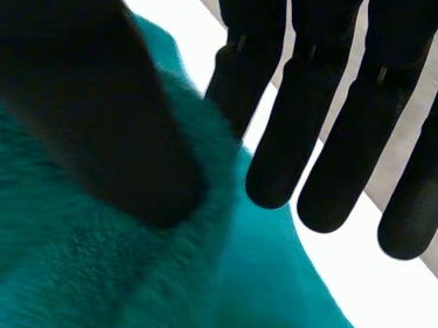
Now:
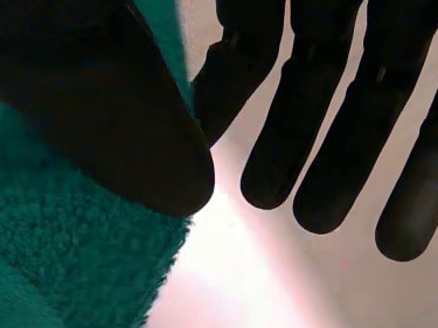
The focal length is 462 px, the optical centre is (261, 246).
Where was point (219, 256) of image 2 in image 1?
out of view
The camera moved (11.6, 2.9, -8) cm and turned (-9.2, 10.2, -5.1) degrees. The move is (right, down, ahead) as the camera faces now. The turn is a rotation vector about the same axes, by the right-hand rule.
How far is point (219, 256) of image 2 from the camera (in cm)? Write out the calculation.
In image 1: out of view, so can't triangulate
Estimated depth: about 51.4 cm
